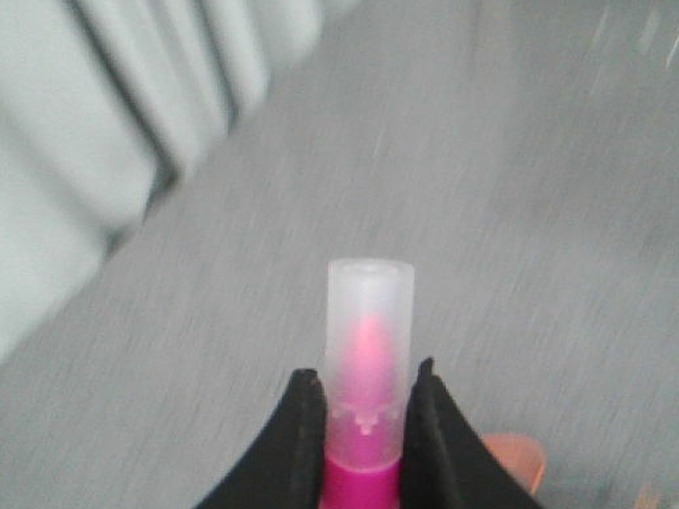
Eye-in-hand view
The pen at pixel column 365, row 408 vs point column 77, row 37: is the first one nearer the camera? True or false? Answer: True.
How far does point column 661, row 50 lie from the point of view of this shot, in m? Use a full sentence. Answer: Seen from the camera, point column 661, row 50 lies at a depth of 0.624 m.
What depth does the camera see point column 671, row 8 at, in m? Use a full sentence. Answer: The range from the camera to point column 671, row 8 is 0.663 m.
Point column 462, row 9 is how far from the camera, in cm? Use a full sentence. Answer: The depth of point column 462, row 9 is 74.2 cm.
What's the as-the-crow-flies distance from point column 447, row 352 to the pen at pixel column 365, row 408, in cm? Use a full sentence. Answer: As the crow flies, point column 447, row 352 to the pen at pixel column 365, row 408 is 34.5 cm.
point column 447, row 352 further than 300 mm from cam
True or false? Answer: True.
